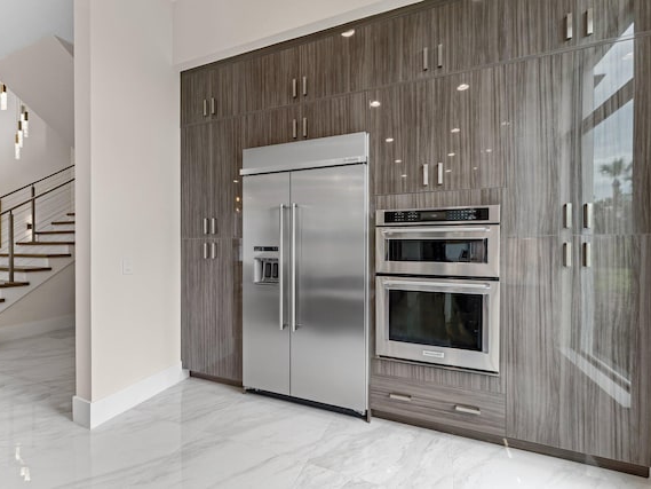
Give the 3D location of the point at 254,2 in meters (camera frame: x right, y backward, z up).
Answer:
(-0.55, -2.83, 1.86)

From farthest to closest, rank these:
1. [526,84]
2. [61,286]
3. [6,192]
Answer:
[6,192]
[61,286]
[526,84]

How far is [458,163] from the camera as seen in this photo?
7.61ft

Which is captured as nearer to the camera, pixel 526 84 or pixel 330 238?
pixel 526 84

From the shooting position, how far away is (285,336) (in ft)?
9.13

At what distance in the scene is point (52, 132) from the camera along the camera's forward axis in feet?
23.0

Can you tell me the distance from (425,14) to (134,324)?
3.02 metres

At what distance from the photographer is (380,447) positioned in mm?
2250

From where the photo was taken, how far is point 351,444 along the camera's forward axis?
2271 millimetres

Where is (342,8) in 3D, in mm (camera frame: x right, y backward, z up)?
(114, -2518, 1602)

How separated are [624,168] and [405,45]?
1471mm

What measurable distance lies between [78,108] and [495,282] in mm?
2982

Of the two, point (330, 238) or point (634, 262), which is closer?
point (634, 262)

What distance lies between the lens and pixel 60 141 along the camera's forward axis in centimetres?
705

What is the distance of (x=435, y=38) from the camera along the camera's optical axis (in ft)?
7.83

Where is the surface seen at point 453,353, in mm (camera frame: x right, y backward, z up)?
(787, -2300, -670)

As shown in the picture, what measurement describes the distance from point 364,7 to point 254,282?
2.09 m

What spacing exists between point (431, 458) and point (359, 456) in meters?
0.41

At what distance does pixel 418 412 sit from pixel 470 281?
0.93m

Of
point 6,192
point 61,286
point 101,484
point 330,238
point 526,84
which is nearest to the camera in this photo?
point 101,484

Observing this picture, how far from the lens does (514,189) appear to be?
7.20 ft

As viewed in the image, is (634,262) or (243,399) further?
(243,399)

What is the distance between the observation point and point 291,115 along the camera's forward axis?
2844 millimetres
